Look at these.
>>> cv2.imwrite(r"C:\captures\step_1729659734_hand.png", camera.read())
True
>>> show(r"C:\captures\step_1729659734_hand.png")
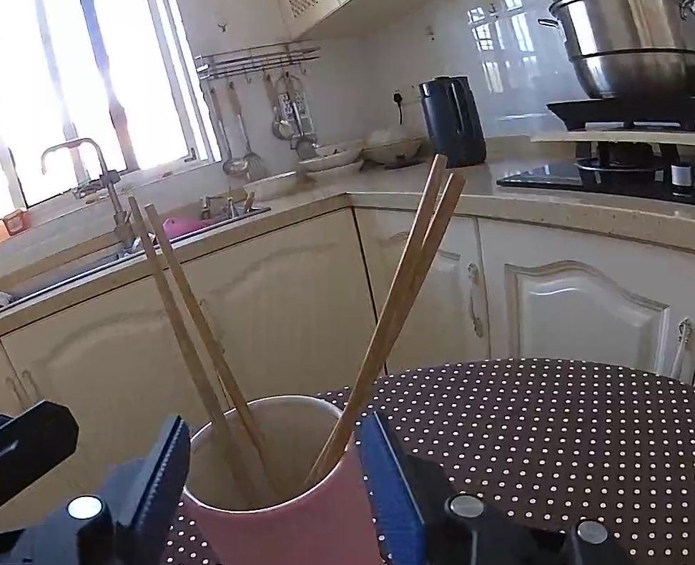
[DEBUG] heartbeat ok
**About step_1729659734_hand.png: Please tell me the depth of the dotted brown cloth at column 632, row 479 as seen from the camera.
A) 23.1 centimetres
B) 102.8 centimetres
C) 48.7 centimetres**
A) 23.1 centimetres

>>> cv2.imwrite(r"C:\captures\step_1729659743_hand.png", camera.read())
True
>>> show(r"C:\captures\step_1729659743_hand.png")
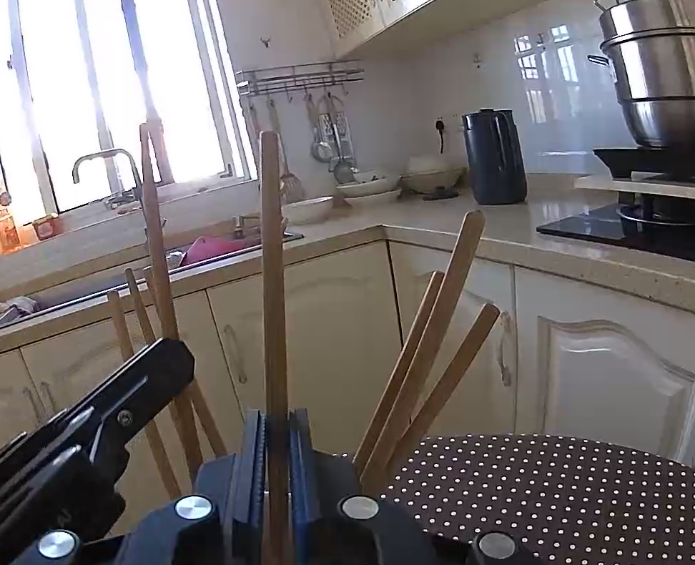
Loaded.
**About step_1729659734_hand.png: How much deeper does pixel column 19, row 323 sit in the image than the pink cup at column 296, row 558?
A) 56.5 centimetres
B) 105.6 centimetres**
A) 56.5 centimetres

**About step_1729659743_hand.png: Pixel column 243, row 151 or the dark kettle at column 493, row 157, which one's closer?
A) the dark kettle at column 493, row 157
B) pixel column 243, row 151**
A) the dark kettle at column 493, row 157

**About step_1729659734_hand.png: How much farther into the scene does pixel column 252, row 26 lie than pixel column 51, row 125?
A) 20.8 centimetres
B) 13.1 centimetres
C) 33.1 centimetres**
A) 20.8 centimetres

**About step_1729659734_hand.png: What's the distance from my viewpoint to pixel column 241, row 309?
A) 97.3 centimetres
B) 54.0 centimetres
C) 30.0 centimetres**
A) 97.3 centimetres

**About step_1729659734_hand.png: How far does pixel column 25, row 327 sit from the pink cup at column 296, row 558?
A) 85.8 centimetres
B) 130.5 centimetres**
A) 85.8 centimetres

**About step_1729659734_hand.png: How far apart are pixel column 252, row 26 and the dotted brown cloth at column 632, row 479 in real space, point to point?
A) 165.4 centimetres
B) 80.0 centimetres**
A) 165.4 centimetres

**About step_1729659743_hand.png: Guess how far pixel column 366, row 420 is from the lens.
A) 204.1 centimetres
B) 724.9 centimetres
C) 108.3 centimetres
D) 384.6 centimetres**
C) 108.3 centimetres

